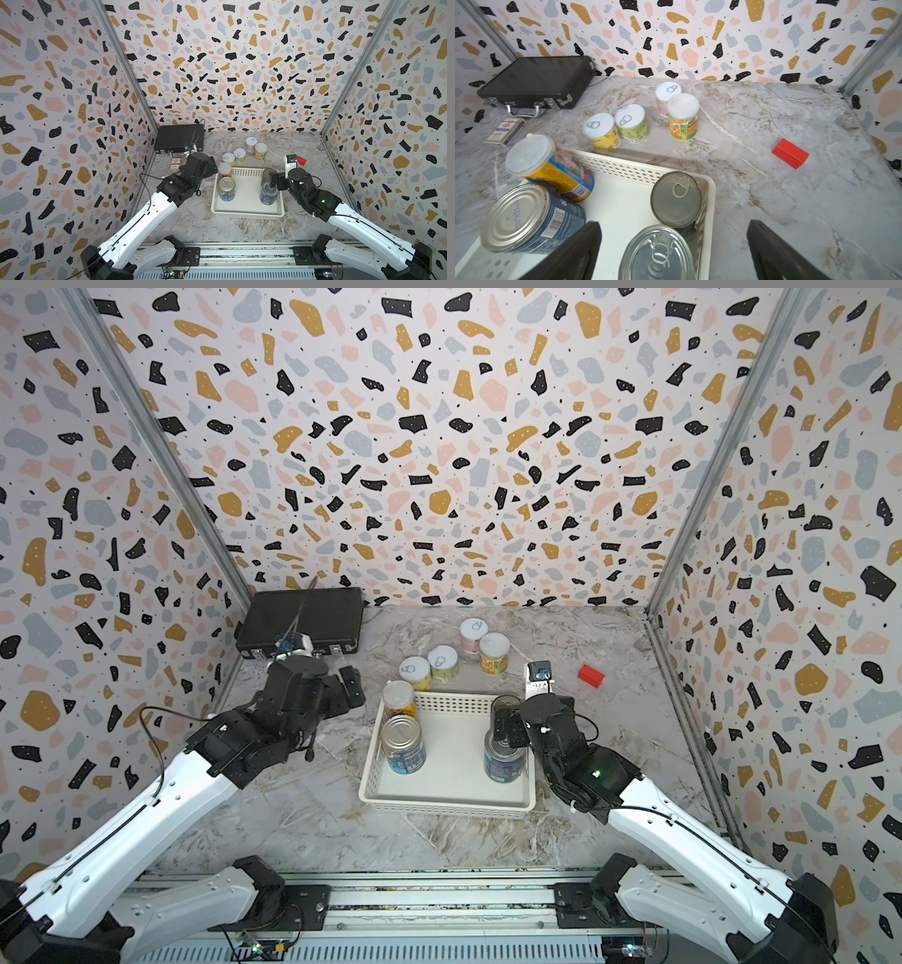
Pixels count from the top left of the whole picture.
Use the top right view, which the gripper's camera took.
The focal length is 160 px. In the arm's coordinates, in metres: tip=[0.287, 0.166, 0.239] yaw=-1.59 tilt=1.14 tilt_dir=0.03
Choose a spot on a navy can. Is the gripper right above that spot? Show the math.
Navy can: at (658, 254)
Spot straight below the gripper: (686, 251)
Error right in the picture ≈ -0.033 m
Error up in the picture ≈ -0.004 m
Picture right, in the arm's axes = (cos(yaw), sin(yaw)) = (cos(-1.59), sin(-1.59)) = (-0.019, -1.000)
Picture up, in the arm's axes = (-sin(yaw), cos(yaw)) = (1.000, -0.019)
Move = error right × picture right + error up × picture up = -0.033 × (-0.019, -1.000) + (-0.004) × (1.000, -0.019) = (-0.003, 0.033) m
Goal = tip + move = (0.287, 0.166) + (-0.003, 0.033) = (0.284, 0.199) m
Distance to move = √((-0.003)² + 0.033²) = 0.033 m
Lined up (within 0.02 m)? 0.033 ≥ 0.02, so no
